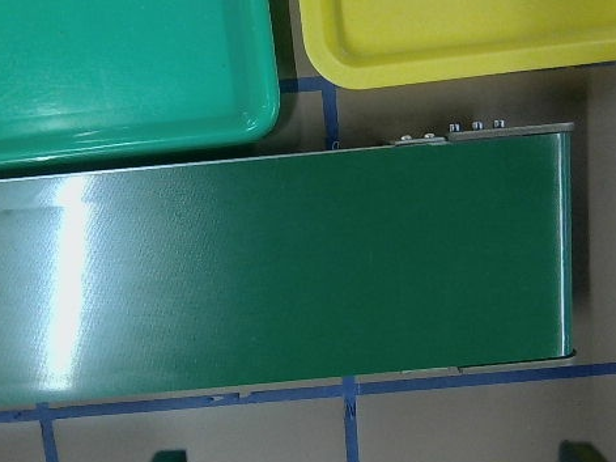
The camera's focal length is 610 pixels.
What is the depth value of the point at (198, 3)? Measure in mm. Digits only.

428

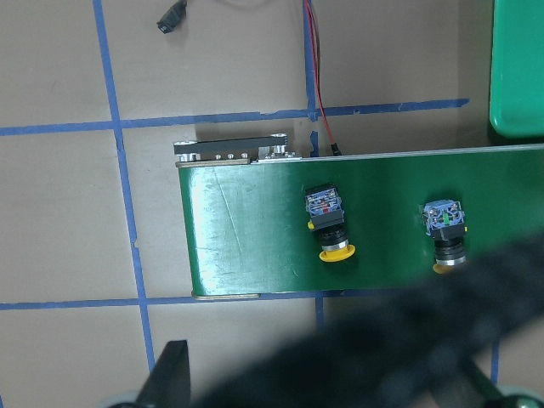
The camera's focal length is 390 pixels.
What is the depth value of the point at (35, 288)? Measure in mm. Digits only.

537

